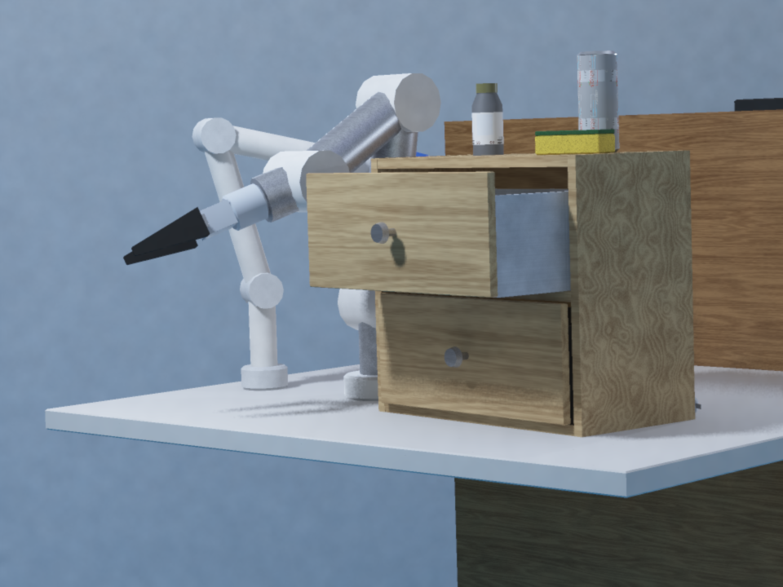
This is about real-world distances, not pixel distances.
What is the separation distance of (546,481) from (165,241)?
67.3 centimetres

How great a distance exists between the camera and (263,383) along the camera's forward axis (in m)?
3.237

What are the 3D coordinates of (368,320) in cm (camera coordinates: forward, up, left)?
(308.0, -4.0, 3.4)

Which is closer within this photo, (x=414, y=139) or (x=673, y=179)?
(x=673, y=179)

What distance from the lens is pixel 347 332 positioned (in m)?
5.399

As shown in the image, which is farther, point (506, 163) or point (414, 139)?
point (414, 139)

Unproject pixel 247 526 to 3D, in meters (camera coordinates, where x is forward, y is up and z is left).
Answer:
(5.384, -0.590, 0.365)

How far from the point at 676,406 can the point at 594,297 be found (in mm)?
210

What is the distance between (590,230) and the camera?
8.678 ft

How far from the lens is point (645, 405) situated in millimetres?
2721

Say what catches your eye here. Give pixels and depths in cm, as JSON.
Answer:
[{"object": "sponge", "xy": [575, 142], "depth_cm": 273.7}]

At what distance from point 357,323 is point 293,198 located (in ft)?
0.918

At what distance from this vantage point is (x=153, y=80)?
17.270 feet

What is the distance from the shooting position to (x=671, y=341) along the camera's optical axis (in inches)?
108.15

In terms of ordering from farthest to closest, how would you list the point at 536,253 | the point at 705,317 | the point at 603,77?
the point at 705,317, the point at 603,77, the point at 536,253

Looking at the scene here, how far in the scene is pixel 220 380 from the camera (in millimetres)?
5346

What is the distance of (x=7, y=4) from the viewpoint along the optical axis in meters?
5.185

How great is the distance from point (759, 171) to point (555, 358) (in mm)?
775
